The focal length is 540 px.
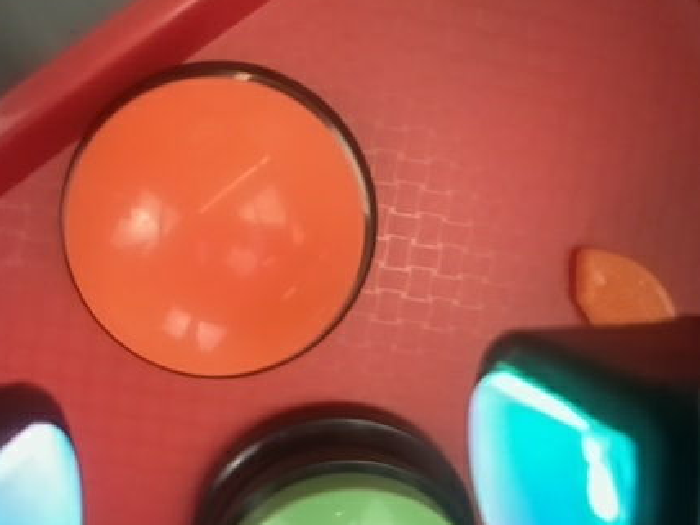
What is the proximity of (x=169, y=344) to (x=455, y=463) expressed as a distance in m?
0.10

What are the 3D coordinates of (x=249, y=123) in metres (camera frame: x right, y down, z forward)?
(-0.022, -0.031, 0.117)

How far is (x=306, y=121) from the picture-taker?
11.9cm

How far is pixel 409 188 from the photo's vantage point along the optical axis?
160 mm

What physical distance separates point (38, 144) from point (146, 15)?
4.5cm

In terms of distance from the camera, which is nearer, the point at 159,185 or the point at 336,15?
the point at 159,185

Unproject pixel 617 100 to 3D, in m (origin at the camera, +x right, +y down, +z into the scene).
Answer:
(0.082, -0.049, 0.168)

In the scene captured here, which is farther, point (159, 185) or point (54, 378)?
point (54, 378)

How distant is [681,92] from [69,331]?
0.658 feet

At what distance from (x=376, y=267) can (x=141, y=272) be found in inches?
2.77

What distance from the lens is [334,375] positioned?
0.16 metres

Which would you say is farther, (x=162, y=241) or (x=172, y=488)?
(x=172, y=488)

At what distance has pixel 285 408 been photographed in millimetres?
163

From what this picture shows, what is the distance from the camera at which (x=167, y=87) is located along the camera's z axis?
0.371 ft

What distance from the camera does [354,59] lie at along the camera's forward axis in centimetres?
15.2

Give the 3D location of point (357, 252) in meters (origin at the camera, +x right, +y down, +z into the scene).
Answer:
(0.002, -0.002, 0.127)

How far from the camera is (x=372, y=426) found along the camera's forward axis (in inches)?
6.23

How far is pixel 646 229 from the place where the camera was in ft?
0.58

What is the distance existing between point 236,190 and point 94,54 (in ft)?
0.17

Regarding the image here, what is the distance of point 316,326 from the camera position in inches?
5.03

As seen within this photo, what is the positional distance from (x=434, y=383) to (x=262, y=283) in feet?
0.24
